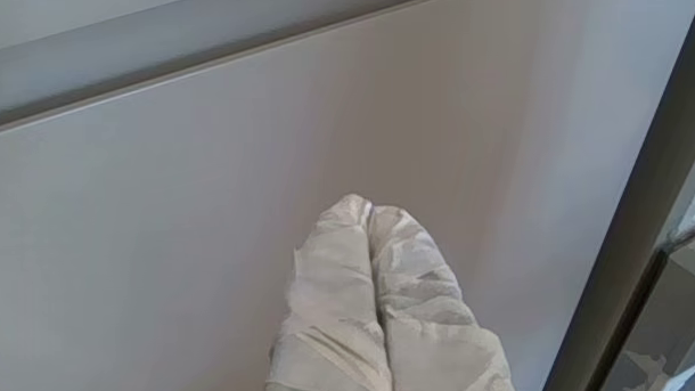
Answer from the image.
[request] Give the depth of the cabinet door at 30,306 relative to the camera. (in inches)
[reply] Close to 12.7 inches.
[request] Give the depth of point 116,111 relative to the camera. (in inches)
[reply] Close to 11.5 inches.
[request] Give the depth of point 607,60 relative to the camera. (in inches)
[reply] Close to 18.5 inches.
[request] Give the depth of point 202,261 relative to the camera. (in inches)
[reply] Close to 14.6 inches.
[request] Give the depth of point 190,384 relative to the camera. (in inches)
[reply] Close to 16.7 inches.
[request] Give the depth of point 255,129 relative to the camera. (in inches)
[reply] Close to 13.4 inches.
